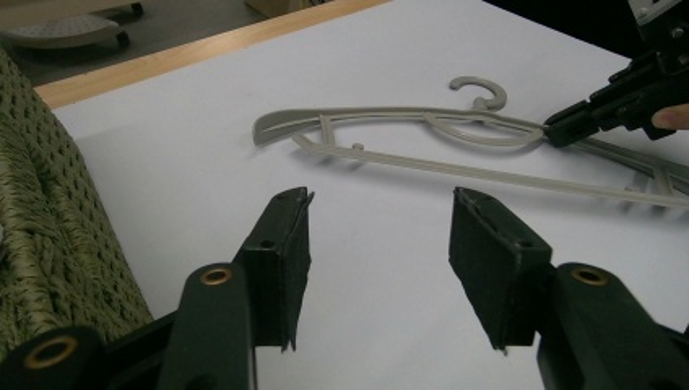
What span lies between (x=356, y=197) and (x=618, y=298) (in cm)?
23.7

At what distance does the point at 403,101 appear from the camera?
1.260ft

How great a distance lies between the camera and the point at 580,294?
0.061m

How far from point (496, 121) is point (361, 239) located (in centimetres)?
19.9

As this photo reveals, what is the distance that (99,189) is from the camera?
0.947ft

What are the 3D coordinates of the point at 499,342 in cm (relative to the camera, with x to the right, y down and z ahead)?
(3.3, 3.2, 7.6)

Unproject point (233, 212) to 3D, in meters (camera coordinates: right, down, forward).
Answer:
(-0.088, 0.013, 0.279)

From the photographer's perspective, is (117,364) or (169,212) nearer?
(117,364)

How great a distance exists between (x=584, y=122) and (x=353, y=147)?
0.689 feet

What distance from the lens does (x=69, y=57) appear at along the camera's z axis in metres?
1.539

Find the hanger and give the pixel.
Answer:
(390,142)

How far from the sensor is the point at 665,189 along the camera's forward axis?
30.8cm

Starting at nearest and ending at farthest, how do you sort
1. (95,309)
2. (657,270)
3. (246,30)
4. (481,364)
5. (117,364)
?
1. (117,364)
2. (95,309)
3. (481,364)
4. (657,270)
5. (246,30)

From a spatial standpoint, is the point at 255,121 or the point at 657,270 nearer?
the point at 657,270

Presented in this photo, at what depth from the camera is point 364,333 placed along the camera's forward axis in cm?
22.1

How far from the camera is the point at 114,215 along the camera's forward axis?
27.3cm

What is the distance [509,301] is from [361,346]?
162 millimetres

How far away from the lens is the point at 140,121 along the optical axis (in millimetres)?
348
